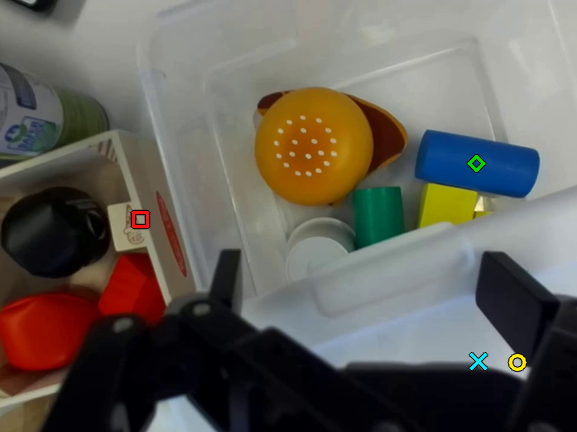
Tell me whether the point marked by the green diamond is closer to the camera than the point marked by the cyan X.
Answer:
nope
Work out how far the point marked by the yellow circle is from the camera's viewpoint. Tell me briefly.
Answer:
0.167 m.
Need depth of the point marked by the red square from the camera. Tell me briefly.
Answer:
I'd estimate 0.239 m.
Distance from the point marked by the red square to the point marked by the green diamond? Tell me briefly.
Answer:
About 0.187 m.
